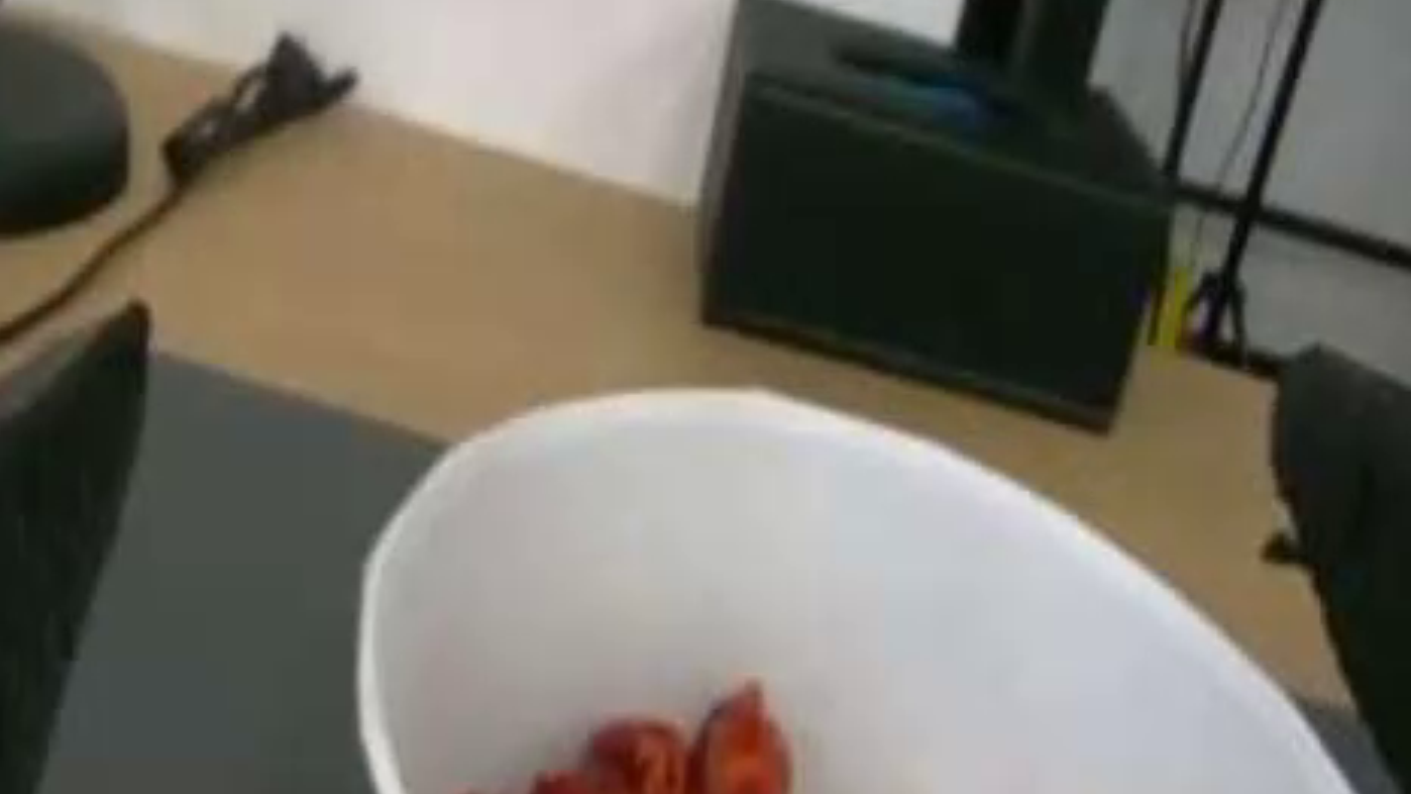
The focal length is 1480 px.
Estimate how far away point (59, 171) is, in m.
0.619
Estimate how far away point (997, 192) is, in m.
0.654
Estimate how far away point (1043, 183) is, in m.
0.651
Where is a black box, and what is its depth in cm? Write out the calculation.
Location: (900, 216)
Endpoints: (710, 150), (1160, 273)
Size in pixels = √((1160 - 710)² + (273 - 150)²) = 467 px
Physical size ≈ 20.7 cm
Distance = focal length × physical size / size in pixels = 1480 × 20.7 / 467 = 65.6 cm
